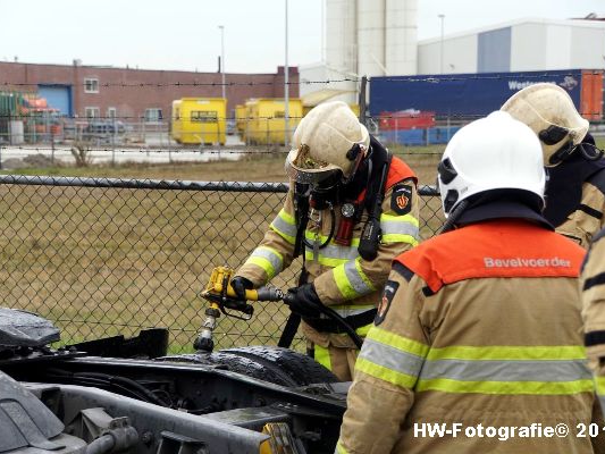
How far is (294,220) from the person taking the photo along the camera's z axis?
4.67 m

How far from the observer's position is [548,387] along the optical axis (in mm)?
2434

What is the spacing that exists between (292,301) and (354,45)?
53232mm

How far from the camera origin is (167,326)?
774 centimetres

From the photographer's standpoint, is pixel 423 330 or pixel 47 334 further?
pixel 47 334

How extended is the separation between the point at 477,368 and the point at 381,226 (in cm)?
190

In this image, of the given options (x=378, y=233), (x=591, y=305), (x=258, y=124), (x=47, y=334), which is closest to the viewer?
(x=591, y=305)

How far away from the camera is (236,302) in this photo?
444 cm

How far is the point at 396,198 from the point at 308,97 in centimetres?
4104

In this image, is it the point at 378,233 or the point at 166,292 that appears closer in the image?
the point at 378,233

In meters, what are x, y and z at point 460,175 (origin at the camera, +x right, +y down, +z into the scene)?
(0.42, -0.14, 2.56)

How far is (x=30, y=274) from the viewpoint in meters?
9.65

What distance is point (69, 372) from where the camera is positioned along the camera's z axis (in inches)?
146

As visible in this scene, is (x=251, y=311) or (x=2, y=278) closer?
(x=251, y=311)

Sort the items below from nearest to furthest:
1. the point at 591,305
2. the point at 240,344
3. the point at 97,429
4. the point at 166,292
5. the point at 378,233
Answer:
the point at 591,305 < the point at 97,429 < the point at 378,233 < the point at 240,344 < the point at 166,292

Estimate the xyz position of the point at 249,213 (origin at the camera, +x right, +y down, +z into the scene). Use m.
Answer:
(-0.75, -0.18, 13.64)

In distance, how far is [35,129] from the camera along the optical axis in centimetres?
3846

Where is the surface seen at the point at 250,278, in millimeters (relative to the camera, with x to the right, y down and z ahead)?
(-242, 240, 4502)

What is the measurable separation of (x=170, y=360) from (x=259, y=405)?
0.55 m

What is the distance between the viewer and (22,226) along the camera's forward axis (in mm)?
12399

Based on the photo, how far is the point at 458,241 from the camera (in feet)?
8.02

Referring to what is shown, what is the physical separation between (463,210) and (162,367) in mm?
1589

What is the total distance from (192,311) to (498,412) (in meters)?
6.04
